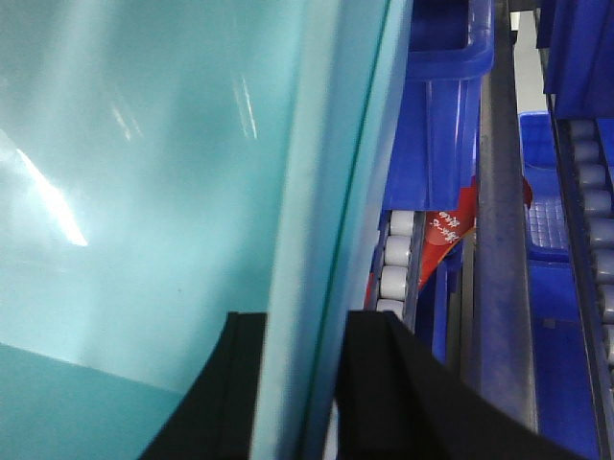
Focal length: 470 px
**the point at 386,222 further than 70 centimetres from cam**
No

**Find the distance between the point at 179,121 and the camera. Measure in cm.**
19.3 centimetres

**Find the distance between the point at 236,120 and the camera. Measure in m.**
0.195 metres

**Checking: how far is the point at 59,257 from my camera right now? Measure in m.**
0.224 metres

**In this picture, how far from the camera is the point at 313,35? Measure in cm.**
7.6 centimetres

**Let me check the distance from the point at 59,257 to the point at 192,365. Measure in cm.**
8.0 centimetres

